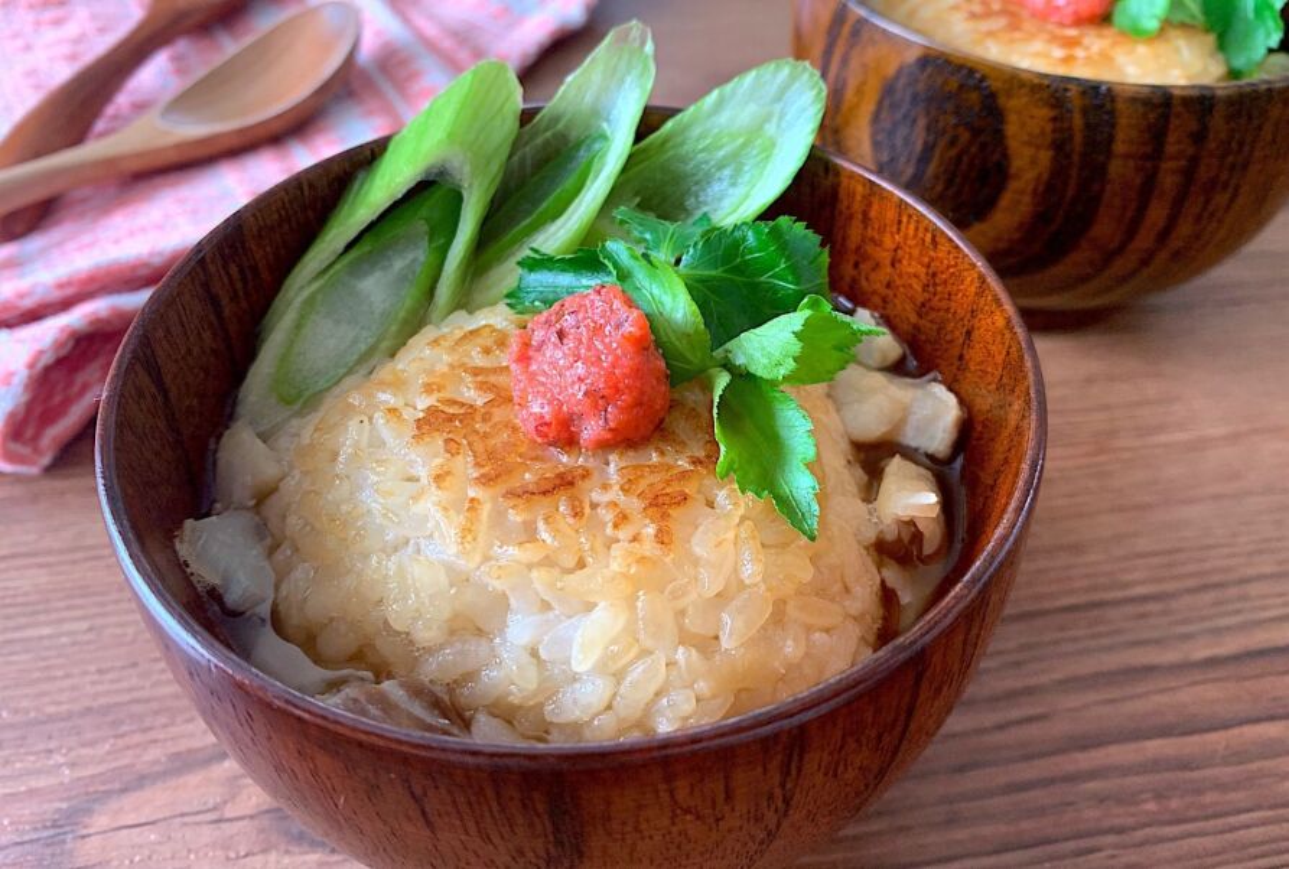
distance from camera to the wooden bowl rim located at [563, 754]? 19.2 cm
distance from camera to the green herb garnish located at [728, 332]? 25.3 cm
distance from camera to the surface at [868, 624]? 24.0 cm
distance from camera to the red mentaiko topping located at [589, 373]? 23.1 cm
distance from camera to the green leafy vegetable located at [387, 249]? 28.1 cm
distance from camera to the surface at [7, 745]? 26.9 cm
